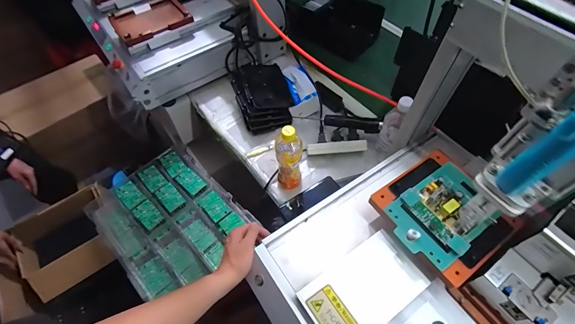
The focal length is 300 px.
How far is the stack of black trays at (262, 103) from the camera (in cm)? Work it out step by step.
Edges: (249, 63), (273, 130)
True span ≈ 22.2 cm
Span in pixels = √((273 − 249)² + (130 − 63)²) = 71 px
Depth = focal length × true span ÷ span in pixels = 300 × 22.2 ÷ 71 = 93.8 cm
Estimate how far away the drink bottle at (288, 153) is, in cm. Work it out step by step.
Edges: (288, 125), (288, 190)
True span ≈ 15.9 cm
Span in pixels = 190 − 125 = 65 px
Depth = focal length × true span ÷ span in pixels = 300 × 15.9 ÷ 65 = 73.4 cm
